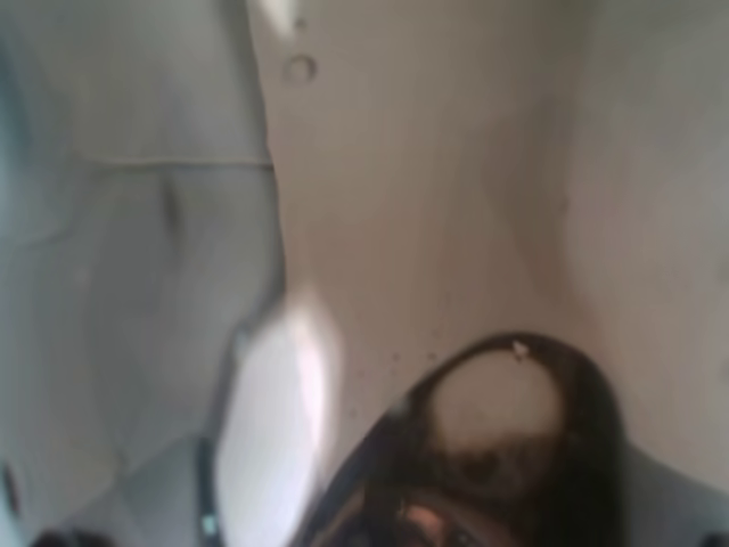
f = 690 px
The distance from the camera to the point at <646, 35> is 19 cm.
